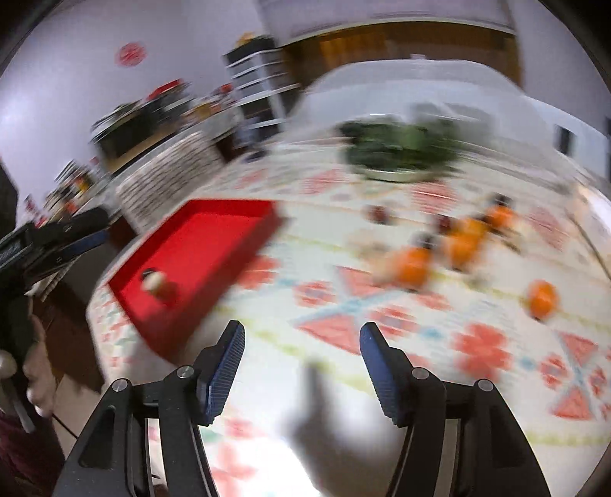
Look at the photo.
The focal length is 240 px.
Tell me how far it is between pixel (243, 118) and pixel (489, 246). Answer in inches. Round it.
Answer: 68 inches
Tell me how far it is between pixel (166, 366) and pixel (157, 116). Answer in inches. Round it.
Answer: 59 inches
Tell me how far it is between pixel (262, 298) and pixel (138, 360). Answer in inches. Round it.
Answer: 7 inches
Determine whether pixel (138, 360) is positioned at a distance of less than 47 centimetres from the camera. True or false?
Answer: true
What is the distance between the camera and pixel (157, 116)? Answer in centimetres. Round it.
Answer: 108 centimetres
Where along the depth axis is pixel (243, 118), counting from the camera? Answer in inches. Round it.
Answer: 59 inches
